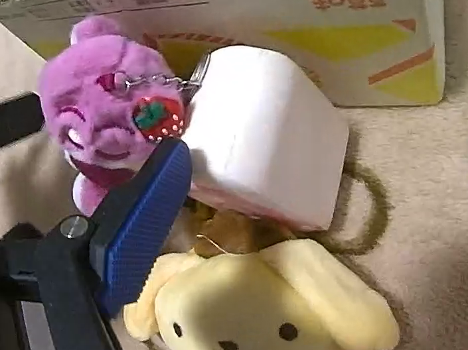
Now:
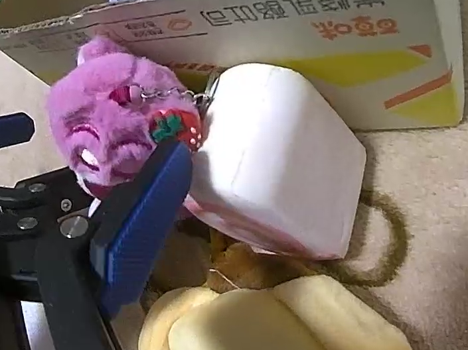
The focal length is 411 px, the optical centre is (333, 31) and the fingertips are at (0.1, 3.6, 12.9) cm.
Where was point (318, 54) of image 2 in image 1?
[311, 25]
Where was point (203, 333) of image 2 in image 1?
[190, 298]
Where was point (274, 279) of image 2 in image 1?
[260, 243]
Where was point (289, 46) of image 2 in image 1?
[285, 17]
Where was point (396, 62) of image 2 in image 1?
[382, 37]
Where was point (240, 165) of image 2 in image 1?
[232, 149]
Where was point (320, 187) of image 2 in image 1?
[307, 165]
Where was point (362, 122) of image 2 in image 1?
[346, 99]
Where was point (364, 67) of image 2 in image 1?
[352, 41]
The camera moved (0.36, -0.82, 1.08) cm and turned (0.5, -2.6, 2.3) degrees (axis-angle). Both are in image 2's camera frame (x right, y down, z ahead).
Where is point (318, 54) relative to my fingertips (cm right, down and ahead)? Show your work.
Match in image 1: (311, 25)
Lens distortion: small
Without the rotation = (311, 25) rotated by (-0.5, 2.6, -2.3) degrees = (330, 29)
Shift in y = 29 - 54 = -25 px
Pixels from centre = 29 - 31 = -2 px
Depth = (focal length * move down - pixels from centre * move ahead) / shift = (411 * (-0.82) - (-2) * 1.08) / (-25) = (-337.02 - (-2.16)) / (-25) = -334.86 / (-25) = 13.4 cm
Right of the camera = (x - centre x) * depth / focal length = (318 - 333) * 13.4 / 411 = -0.5 cm
Down from the camera = (y - centre y) * depth / focal length = (54 - 31) * 13.4 / 411 = 0.7 cm
From the fingertips = (right, down, depth) - fingertips = (-0.5, 0.7, 13.4) - (0.1, 3.6, 12.9) = (-0.6, -2.9, 0.5) cm
Is that point where the fingertips would close? no
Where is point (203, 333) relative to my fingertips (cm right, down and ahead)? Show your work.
Match in image 1: (190, 298)
Lens distortion: too large to triangulate
Depth ≈ 11.3 cm
Right of the camera ≈ -4.7 cm
Down from the camera ≈ 10.9 cm
From the fingertips = (right, down, depth) - fingertips = (-4.7, 10.9, 11.3) - (0.1, 3.6, 12.9) = (-4.8, 7.3, -1.6) cm
Is that point where the fingertips would close? no
